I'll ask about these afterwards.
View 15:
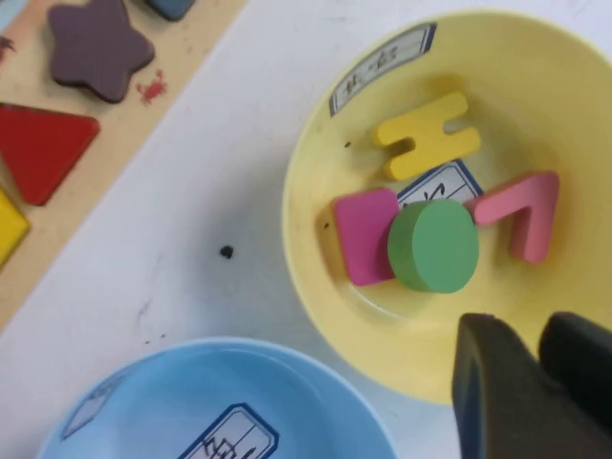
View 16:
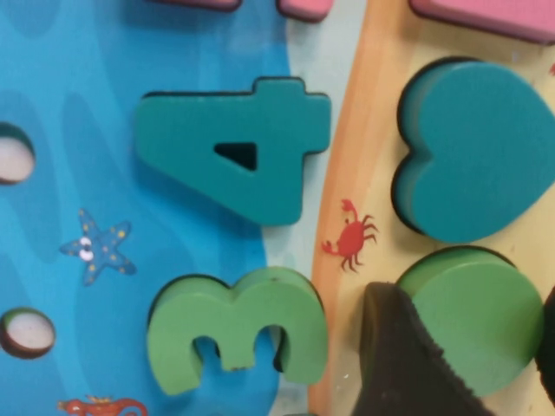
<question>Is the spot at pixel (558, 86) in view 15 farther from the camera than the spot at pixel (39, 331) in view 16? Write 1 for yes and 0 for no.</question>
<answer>1</answer>
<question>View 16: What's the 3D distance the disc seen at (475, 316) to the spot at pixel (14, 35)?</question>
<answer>106 mm</answer>
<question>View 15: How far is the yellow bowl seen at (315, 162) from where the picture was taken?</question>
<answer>213 mm</answer>
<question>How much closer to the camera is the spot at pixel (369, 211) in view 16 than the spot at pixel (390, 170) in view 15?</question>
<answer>110 mm</answer>
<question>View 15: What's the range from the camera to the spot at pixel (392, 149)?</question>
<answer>229 mm</answer>
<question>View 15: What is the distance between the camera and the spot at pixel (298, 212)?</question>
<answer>208 mm</answer>
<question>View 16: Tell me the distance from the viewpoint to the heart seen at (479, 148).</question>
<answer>103 mm</answer>
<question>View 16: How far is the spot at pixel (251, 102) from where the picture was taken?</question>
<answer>96 mm</answer>
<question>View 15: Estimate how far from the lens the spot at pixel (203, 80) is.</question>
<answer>223 mm</answer>
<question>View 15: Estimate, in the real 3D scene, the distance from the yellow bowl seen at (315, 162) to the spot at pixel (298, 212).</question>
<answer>20 mm</answer>
